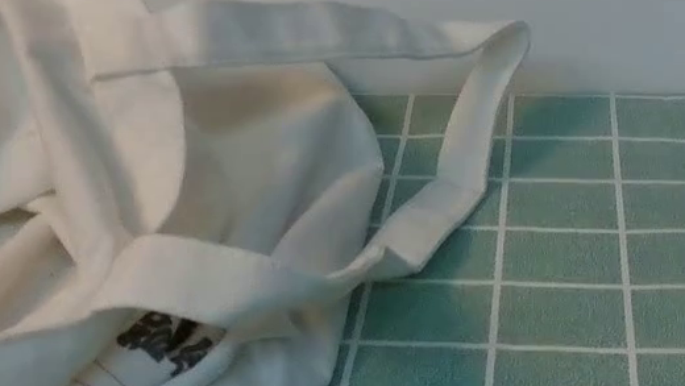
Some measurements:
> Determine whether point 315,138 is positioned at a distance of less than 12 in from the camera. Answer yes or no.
no
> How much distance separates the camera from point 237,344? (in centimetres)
~35.6 cm
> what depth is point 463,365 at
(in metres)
~0.400 m
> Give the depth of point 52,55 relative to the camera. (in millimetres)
~419 mm
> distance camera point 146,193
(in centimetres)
~37.8 cm
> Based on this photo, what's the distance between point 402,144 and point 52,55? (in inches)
~6.9 in
